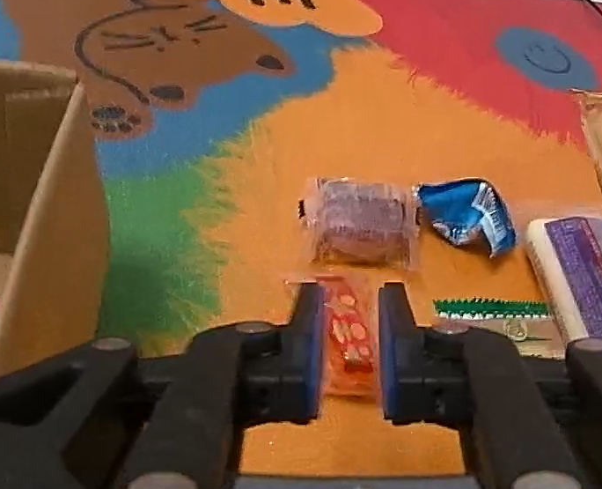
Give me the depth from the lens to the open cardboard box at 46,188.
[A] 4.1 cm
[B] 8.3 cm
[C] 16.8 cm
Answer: C
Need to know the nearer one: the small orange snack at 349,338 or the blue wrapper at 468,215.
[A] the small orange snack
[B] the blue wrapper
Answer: A
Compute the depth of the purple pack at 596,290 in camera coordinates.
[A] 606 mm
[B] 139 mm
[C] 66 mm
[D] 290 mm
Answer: D
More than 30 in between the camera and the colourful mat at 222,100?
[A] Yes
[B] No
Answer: B
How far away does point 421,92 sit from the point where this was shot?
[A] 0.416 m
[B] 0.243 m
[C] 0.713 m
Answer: A
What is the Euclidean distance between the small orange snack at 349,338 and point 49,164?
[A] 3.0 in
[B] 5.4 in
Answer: B
